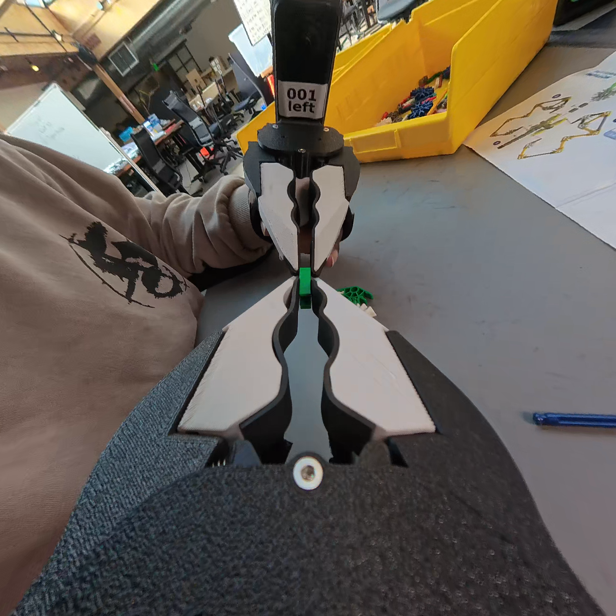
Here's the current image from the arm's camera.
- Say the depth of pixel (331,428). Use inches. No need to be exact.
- Approx. 3 in.
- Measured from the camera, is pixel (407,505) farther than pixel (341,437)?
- No.
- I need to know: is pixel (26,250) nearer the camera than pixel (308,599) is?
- No.
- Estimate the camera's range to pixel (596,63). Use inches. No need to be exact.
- Approx. 11 in.
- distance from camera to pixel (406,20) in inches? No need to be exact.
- Approx. 102 in.
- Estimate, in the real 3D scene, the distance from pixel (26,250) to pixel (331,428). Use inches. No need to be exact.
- Approx. 12 in.
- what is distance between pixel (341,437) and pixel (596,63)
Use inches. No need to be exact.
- Approx. 19 in.
